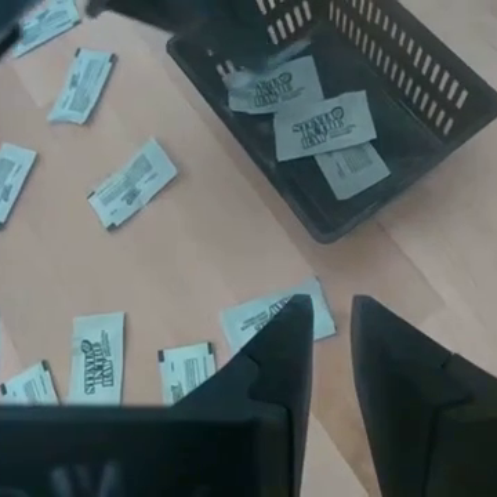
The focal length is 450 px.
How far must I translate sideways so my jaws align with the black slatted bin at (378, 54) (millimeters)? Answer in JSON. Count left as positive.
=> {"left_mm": -45}
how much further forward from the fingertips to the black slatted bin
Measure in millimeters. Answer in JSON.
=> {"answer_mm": 200}
